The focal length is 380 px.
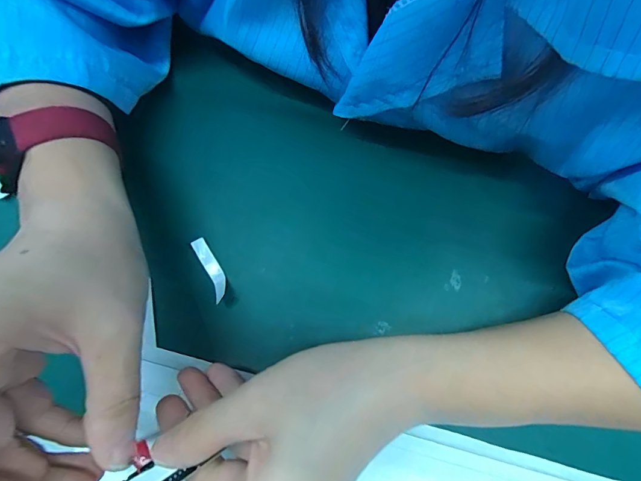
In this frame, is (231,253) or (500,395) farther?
(231,253)

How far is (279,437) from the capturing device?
0.139 metres

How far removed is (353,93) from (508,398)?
16.8 centimetres

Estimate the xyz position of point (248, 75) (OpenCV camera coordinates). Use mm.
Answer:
(-49, -115, 274)

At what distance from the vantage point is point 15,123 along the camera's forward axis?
18.9 centimetres

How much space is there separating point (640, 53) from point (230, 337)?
0.226m

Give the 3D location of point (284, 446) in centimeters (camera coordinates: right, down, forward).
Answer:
(-1.3, 7.6, 13.7)

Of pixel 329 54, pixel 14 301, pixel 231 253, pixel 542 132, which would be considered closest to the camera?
pixel 14 301

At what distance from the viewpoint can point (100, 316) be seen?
153mm

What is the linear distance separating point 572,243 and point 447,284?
3.17 inches

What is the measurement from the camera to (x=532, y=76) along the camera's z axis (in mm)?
161

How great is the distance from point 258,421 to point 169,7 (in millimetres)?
246

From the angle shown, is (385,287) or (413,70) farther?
(385,287)

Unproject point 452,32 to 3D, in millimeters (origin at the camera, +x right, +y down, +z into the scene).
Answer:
(56, -87, 158)

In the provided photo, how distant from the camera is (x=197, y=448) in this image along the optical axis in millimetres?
152

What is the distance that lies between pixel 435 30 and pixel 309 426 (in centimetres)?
16.9

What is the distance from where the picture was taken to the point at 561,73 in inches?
6.02

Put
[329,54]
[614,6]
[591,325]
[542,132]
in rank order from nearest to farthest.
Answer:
[614,6] → [591,325] → [542,132] → [329,54]

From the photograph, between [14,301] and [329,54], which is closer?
[14,301]

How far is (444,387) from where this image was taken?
5.97 inches

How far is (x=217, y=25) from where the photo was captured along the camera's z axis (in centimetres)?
23.8

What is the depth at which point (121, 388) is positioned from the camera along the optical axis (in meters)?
0.153

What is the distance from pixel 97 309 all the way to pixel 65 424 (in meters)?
0.058
